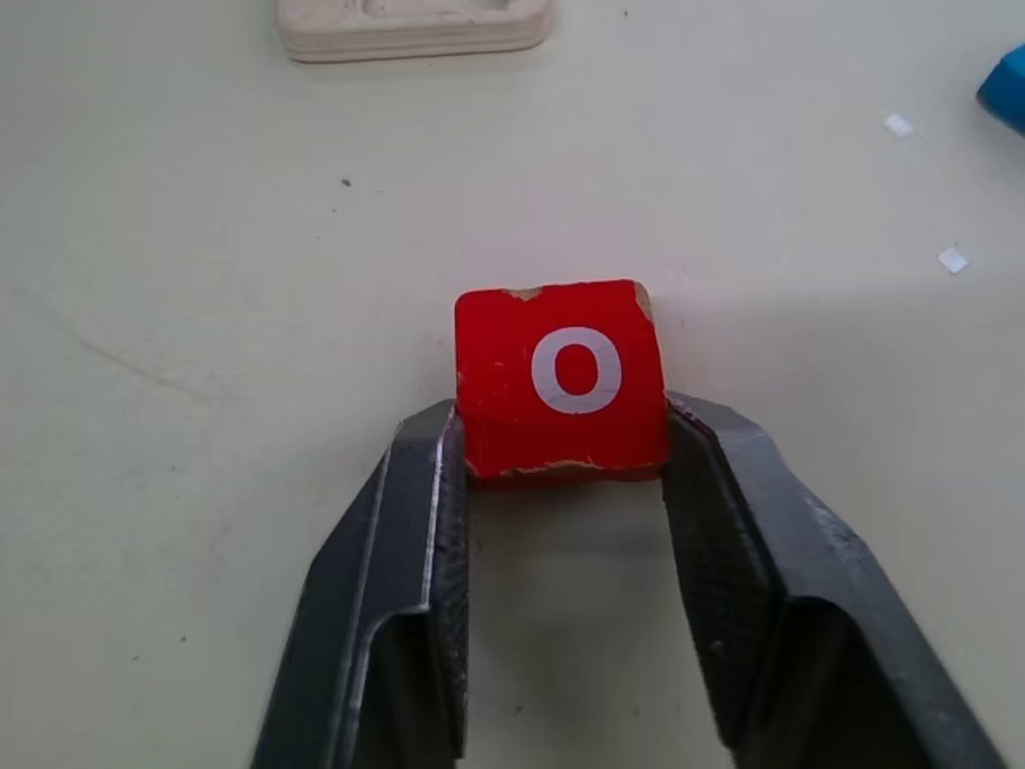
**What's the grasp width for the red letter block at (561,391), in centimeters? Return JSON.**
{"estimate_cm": 3.1}

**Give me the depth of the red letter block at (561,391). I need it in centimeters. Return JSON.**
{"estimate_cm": 9.5}

